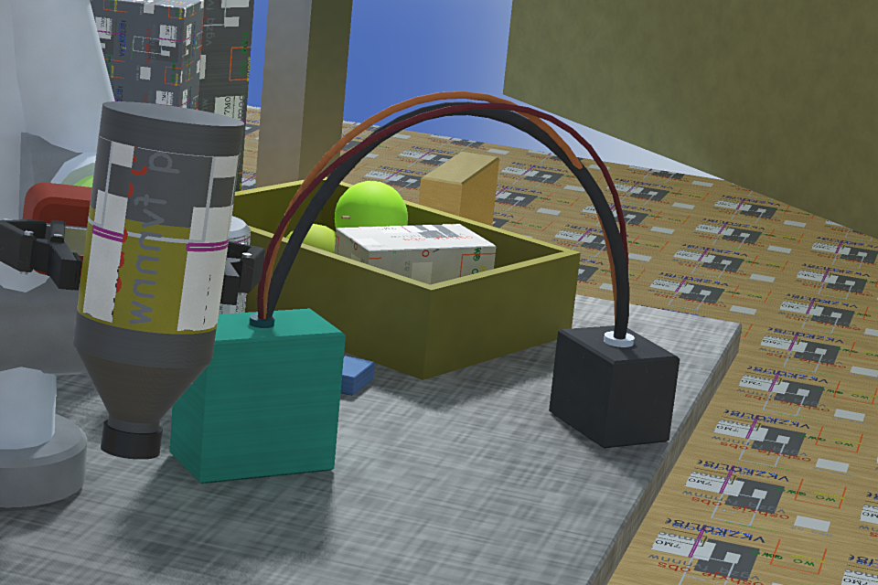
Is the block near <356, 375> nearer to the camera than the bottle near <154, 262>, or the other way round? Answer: the bottle
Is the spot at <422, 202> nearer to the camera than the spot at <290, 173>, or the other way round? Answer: the spot at <290, 173>
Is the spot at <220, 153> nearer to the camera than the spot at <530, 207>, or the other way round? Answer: the spot at <220, 153>
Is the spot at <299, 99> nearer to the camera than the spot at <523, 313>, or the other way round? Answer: the spot at <523, 313>
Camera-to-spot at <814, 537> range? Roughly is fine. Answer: roughly 358 centimetres
